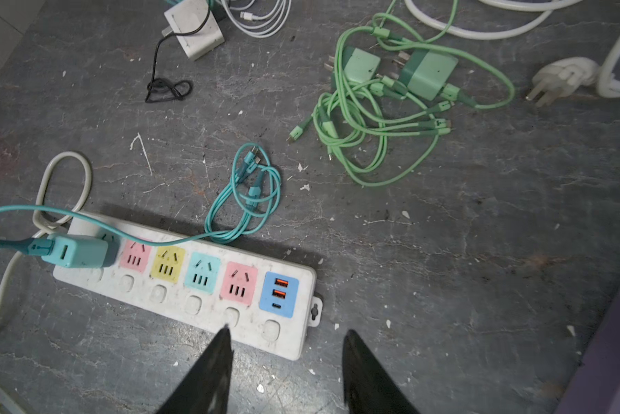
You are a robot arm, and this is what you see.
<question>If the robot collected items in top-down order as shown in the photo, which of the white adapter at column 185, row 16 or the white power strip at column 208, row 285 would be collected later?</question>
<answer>the white power strip</answer>
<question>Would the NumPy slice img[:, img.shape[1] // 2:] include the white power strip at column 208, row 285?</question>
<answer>no</answer>
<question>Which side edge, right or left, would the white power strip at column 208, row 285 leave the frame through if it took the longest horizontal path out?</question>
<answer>right</answer>
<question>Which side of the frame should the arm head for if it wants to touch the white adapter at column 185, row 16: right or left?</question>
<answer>left</answer>
